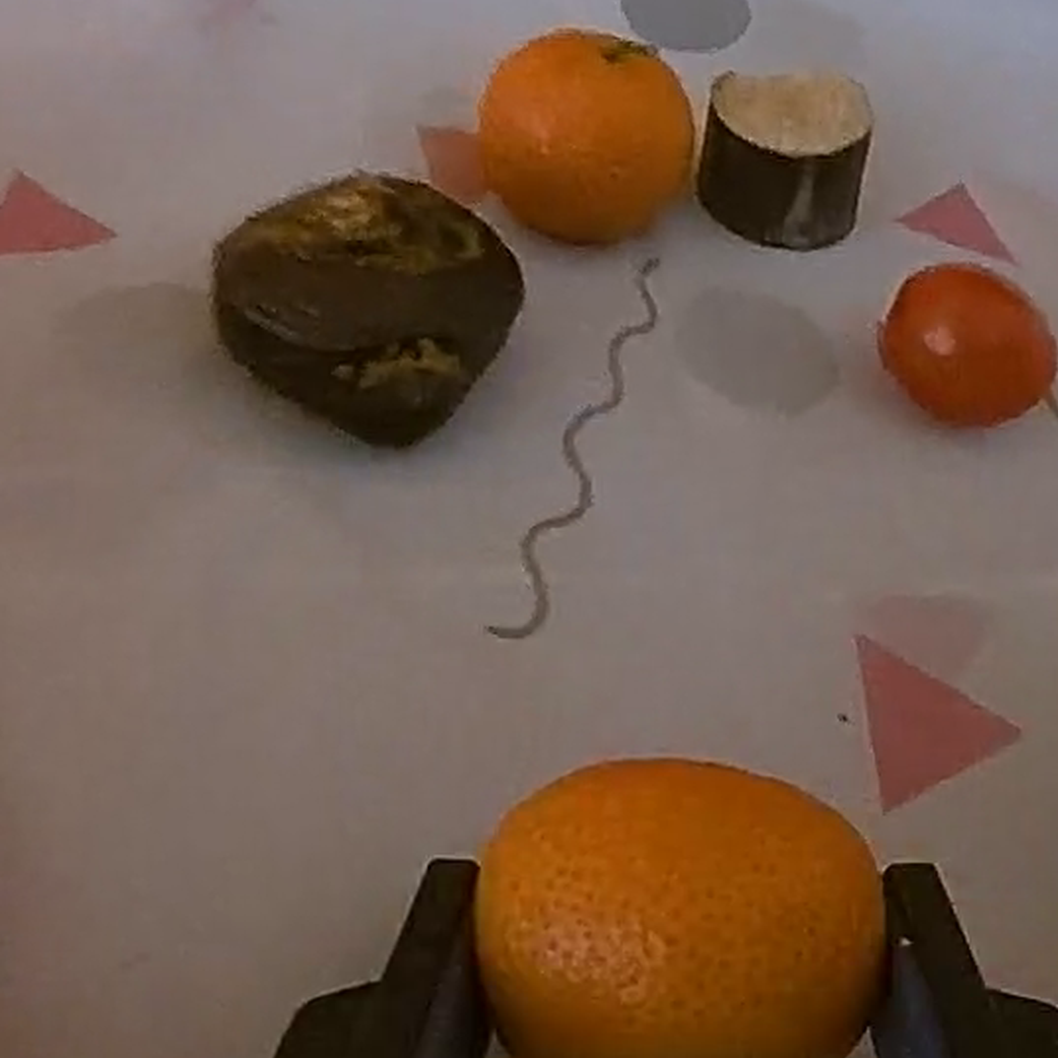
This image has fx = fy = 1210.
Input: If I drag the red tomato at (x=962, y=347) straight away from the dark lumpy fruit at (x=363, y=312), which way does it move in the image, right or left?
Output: Right
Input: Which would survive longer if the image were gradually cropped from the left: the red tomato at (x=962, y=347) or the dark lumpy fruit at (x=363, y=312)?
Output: The red tomato
